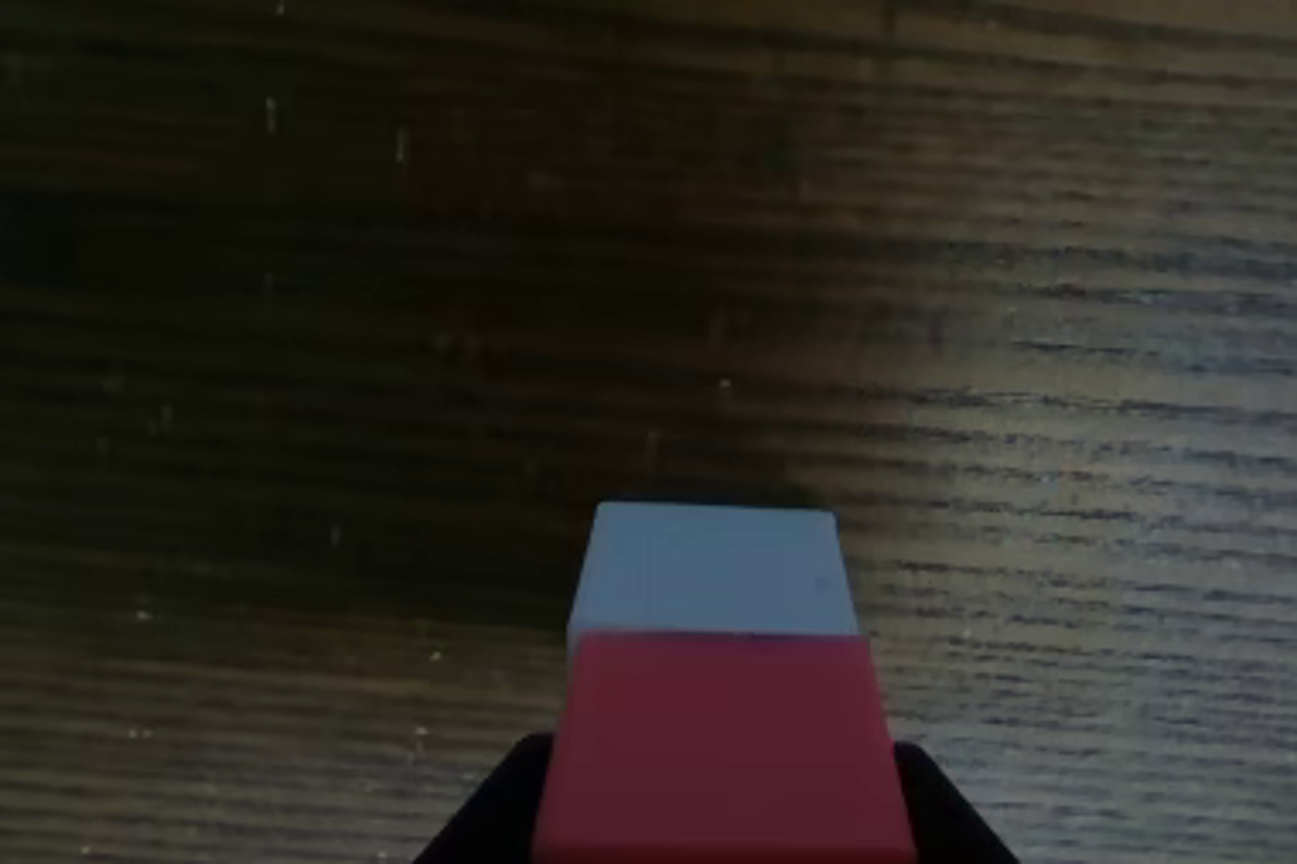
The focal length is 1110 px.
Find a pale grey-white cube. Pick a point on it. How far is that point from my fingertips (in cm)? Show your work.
Where the fingertips would meet: pixel (708, 808), depth: about 9.6 cm
Pale grey-white cube: pixel (697, 568), depth: about 10.7 cm
Forward = object depth - fingertip depth = 10.7 - 9.6 = 1.1 cm
Right of the fingertips: about -0.1 cm
Down from the fingertips: about -1.9 cm
Distance = sqrt(forward^2 + right^2 + down^2) = sqrt(1.1^2 + (-0.1)^2 + (-1.9)^2) = 2.2 cm
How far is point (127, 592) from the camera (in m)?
0.124
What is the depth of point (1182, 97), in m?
0.109
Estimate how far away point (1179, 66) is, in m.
0.108
